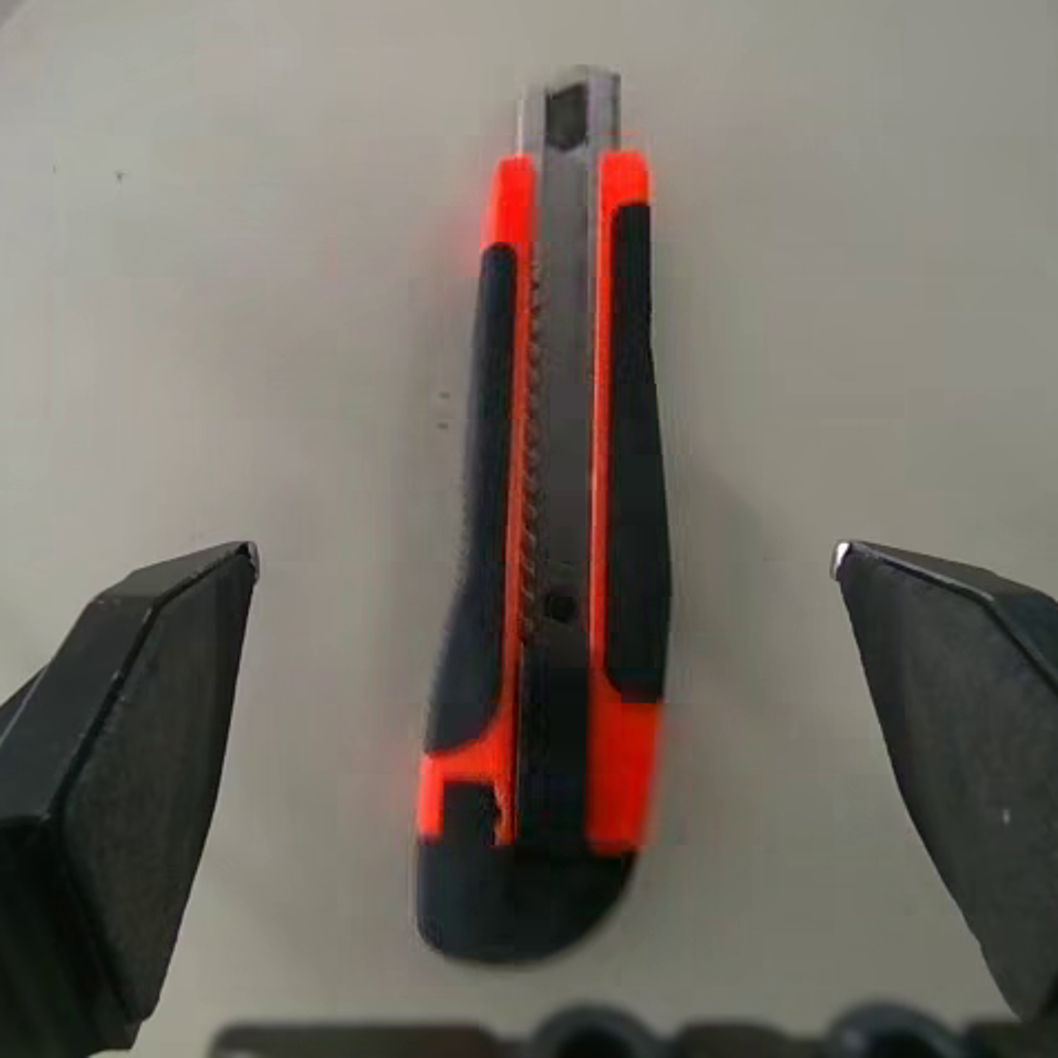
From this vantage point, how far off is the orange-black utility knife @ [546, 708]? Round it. 12 cm.
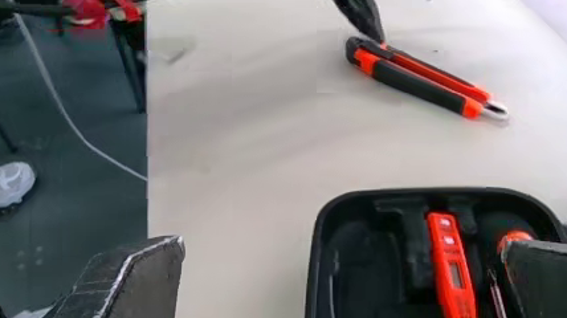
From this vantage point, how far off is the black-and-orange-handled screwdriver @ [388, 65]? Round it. 41 cm.
